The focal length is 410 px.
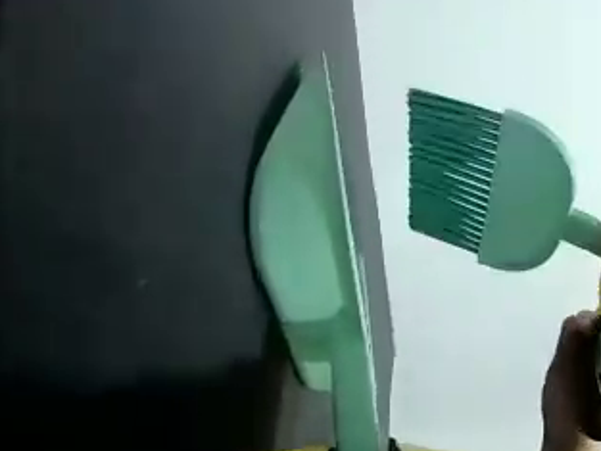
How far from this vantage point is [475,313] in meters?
0.838

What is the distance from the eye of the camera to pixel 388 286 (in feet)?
2.739

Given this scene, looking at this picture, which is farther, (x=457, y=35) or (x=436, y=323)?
(x=436, y=323)

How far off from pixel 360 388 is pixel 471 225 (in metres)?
0.182

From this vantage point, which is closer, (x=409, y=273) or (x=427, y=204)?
(x=427, y=204)

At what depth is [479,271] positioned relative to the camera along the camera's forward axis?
767 mm

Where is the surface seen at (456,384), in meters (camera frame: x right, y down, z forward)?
(0.428, 0.443, 1.014)

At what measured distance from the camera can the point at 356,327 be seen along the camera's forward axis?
12.5 cm

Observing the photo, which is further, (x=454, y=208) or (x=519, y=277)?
(x=519, y=277)

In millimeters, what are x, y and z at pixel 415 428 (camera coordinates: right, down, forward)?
(373, 680, 1201)

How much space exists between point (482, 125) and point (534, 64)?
1.428 ft

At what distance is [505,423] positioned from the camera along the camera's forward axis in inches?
43.64

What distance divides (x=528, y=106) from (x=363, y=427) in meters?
0.618

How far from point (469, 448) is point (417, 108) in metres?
1.462

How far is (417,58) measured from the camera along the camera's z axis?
0.554 meters

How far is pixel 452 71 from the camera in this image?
21.83 inches

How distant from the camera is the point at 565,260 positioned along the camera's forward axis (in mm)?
706

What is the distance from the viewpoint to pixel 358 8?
0.526 meters

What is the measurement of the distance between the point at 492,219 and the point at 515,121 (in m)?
0.073

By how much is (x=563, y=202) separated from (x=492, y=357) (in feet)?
2.867

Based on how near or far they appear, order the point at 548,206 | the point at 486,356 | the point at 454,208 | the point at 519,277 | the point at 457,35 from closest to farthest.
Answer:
the point at 548,206, the point at 454,208, the point at 457,35, the point at 519,277, the point at 486,356

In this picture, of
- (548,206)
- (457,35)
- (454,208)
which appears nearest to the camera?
(548,206)

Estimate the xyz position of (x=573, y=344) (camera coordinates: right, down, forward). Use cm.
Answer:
(20.2, 8.6, 24.4)
